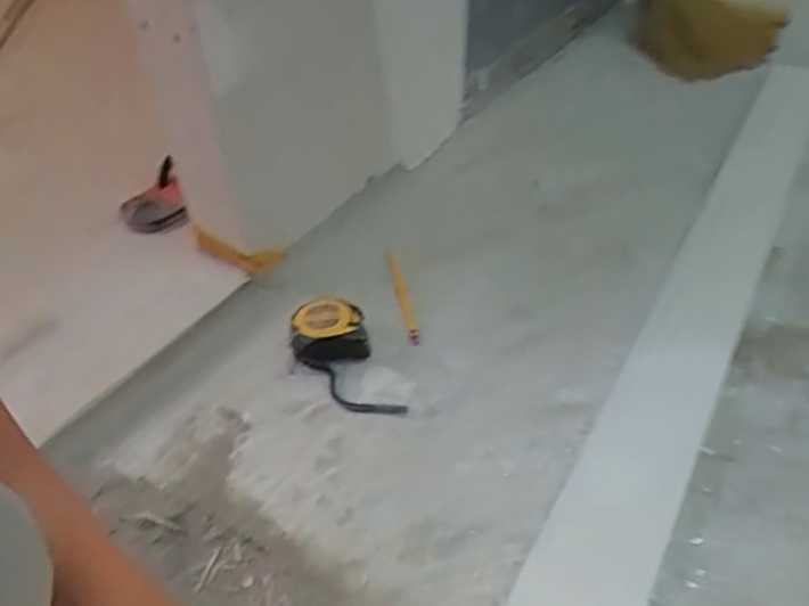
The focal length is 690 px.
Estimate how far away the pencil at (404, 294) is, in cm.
78.5
